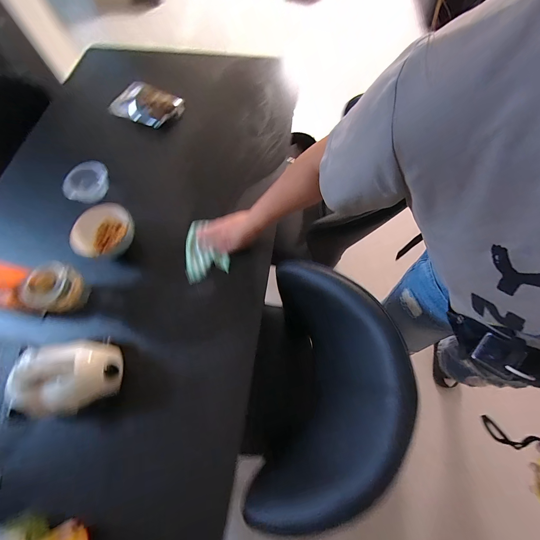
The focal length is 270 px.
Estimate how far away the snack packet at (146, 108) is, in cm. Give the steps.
Edge pixels: (118, 95), (180, 116)
True size ~ 20.6 cm
Apparent size = sqrt((180 - 118)**2 + (116 - 95)**2) = 65 px
Depth = focal length * true size / apparent size = 270 * 20.6 / 65 = 85.6 cm
